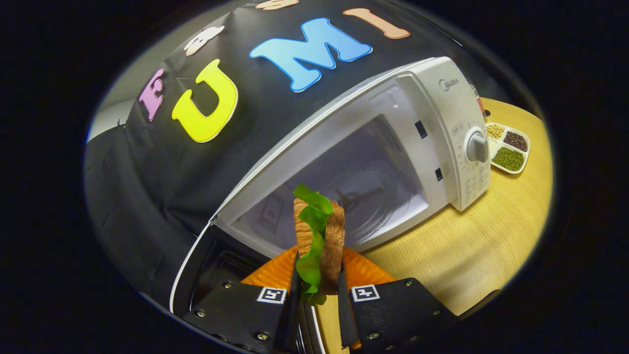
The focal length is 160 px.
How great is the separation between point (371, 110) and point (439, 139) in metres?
0.086

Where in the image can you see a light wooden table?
(471, 236)

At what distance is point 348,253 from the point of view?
11.8 centimetres

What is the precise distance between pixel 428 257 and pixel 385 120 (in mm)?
211

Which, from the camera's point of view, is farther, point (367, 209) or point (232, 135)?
point (232, 135)

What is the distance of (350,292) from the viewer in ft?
0.208

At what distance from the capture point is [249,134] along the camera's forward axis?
0.445 meters

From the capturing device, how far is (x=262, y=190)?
0.567ft

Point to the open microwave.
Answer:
[393,147]

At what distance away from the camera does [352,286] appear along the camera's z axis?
7.4 centimetres

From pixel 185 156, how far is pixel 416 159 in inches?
28.62

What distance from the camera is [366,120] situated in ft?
0.425

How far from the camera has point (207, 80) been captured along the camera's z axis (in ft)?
1.107

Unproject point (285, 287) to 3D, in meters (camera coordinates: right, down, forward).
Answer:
(-0.019, 0.073, 0.073)

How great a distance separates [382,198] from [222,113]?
20.76 inches

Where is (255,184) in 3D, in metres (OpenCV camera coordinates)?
(-0.069, 0.005, 0.168)

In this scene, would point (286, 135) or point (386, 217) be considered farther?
point (286, 135)

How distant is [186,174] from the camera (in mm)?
501

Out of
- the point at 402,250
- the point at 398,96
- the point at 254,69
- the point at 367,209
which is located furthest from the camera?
the point at 254,69
